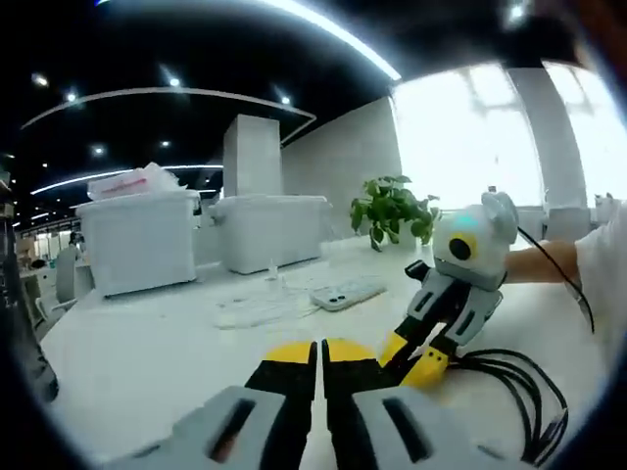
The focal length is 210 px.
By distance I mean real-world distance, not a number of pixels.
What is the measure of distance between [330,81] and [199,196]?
2864 millimetres

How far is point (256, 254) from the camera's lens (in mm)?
645

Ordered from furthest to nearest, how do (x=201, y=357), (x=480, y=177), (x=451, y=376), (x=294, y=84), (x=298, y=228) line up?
1. (x=294, y=84)
2. (x=480, y=177)
3. (x=298, y=228)
4. (x=201, y=357)
5. (x=451, y=376)

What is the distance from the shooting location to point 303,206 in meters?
0.739

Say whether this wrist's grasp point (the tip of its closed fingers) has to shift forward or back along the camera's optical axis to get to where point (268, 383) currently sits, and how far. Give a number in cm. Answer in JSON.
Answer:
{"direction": "back", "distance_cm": 6.4}

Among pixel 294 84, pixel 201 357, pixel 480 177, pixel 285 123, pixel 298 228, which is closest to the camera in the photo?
pixel 201 357

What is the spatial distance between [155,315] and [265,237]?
42.4cm

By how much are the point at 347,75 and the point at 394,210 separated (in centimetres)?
261.6

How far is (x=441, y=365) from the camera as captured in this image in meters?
0.120

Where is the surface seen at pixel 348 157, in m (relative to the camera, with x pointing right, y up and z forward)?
(0.441, 1.289, 3.079)

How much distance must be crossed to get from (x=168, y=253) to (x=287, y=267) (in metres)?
0.396

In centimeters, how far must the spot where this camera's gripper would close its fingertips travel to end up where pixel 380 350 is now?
13.7

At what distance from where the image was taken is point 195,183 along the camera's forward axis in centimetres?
466.9

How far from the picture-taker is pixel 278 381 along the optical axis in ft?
0.205

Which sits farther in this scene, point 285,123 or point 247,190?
point 285,123

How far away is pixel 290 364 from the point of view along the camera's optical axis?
0.248 feet

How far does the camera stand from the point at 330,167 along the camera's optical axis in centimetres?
338.5

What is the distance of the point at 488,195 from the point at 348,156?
3.211m

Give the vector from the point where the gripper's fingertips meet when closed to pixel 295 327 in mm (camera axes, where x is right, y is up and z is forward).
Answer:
(-35, -81, 161)

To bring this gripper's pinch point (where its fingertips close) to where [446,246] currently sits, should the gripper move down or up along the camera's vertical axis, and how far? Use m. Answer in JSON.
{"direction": "up", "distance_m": 0.044}

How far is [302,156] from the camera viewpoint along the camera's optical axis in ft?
12.939

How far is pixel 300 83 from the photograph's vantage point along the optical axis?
7.794 feet

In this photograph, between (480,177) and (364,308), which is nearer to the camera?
(364,308)

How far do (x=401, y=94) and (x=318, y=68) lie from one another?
3.886ft

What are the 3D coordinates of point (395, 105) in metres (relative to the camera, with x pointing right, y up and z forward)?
(1.045, 1.862, 2.312)

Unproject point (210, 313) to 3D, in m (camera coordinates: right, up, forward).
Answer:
(-0.207, -0.142, 0.331)

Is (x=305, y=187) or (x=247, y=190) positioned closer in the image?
(x=247, y=190)
